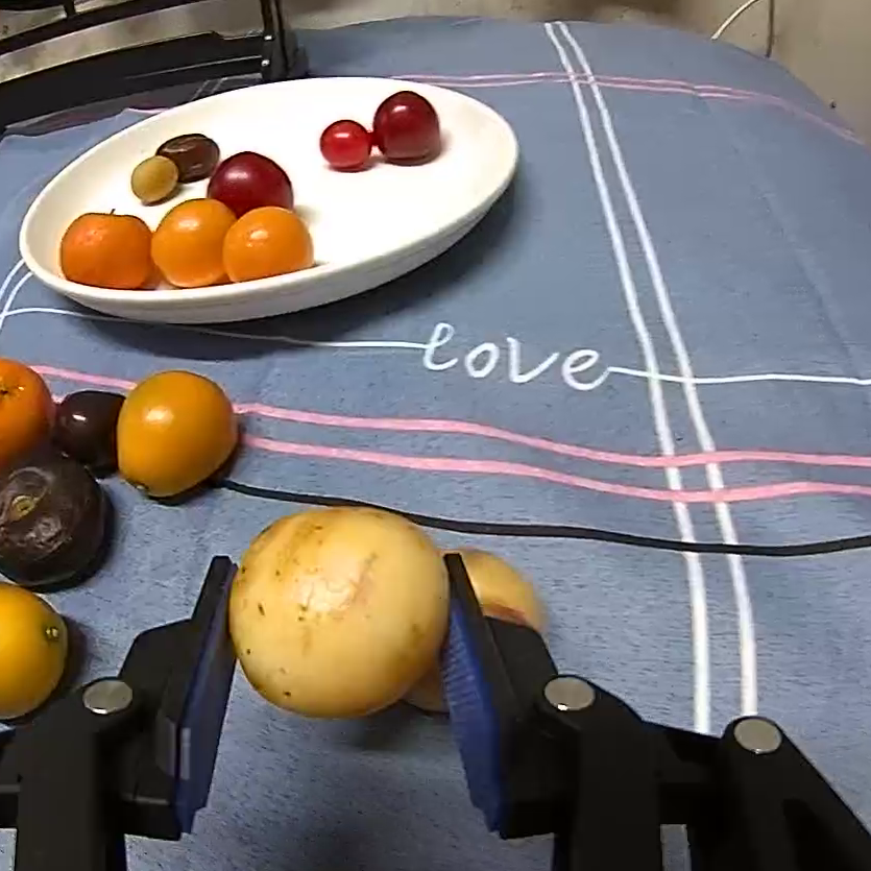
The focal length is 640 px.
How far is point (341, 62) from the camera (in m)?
0.48
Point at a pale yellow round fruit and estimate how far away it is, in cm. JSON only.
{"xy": [338, 613], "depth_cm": 9.1}
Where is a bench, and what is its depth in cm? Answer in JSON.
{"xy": [818, 232], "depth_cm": 24.3}
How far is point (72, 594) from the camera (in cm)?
18.1
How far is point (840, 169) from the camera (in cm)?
28.6
